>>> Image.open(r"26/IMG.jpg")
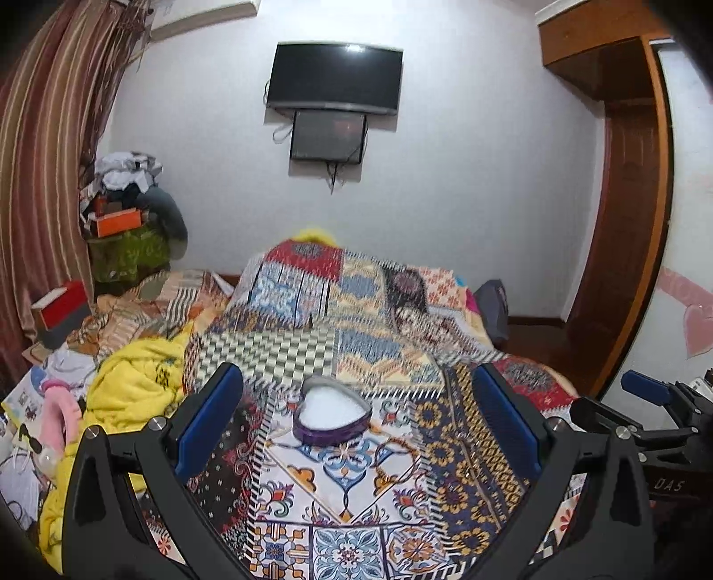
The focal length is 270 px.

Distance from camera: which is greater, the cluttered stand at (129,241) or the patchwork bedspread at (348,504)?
cluttered stand
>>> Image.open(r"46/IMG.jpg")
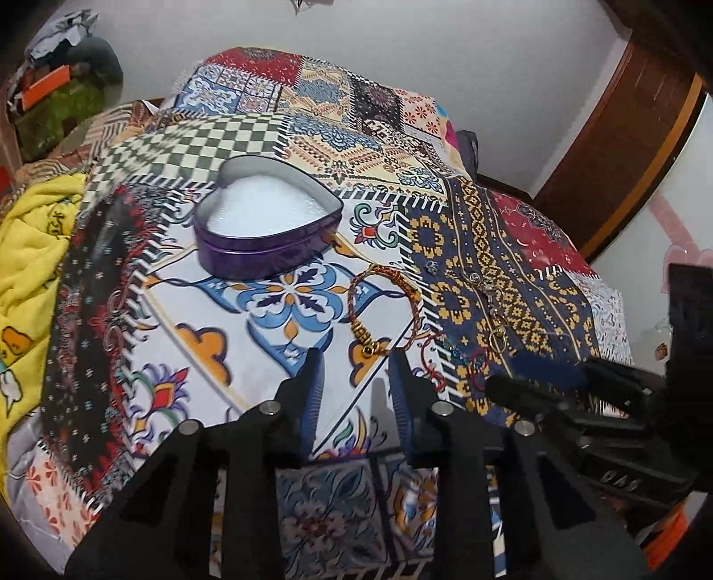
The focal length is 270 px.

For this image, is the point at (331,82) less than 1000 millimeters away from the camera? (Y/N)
Y
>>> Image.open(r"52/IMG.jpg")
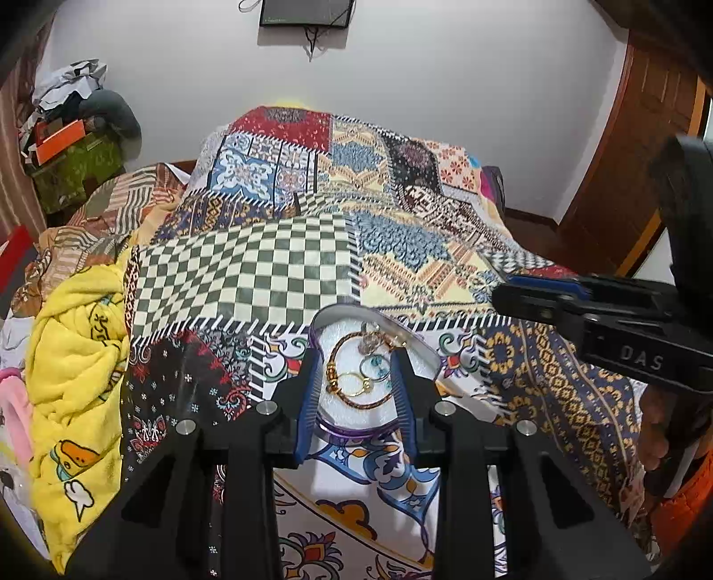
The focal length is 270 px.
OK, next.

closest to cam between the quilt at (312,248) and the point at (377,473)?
point at (377,473)
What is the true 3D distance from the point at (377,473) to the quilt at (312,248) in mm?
201
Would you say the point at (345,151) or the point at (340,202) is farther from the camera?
point at (345,151)
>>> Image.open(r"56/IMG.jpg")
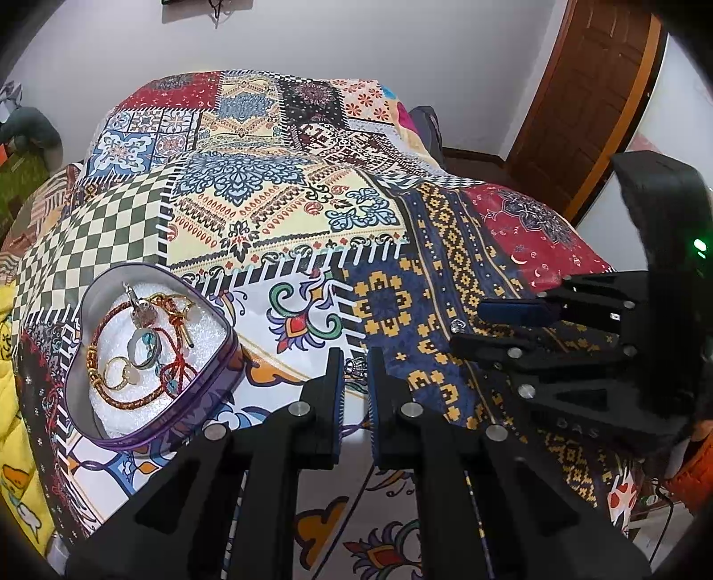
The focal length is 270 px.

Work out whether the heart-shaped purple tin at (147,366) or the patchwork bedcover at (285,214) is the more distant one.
patchwork bedcover
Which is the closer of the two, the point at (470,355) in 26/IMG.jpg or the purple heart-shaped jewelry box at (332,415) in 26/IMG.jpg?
purple heart-shaped jewelry box at (332,415) in 26/IMG.jpg
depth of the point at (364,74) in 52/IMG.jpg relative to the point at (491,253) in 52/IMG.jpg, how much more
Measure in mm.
637
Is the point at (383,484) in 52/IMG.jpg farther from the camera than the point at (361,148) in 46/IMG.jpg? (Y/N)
N
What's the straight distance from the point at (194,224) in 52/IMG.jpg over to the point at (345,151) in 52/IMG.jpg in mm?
396
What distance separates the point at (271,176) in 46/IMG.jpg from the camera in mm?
192
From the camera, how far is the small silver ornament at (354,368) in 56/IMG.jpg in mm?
152
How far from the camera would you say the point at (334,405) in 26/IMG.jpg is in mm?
335
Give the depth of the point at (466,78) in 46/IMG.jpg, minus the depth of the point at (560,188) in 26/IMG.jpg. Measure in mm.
-372
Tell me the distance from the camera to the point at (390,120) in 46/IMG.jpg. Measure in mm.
583
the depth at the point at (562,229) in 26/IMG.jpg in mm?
1616
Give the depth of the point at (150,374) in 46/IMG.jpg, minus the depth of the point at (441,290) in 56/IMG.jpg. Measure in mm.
-88
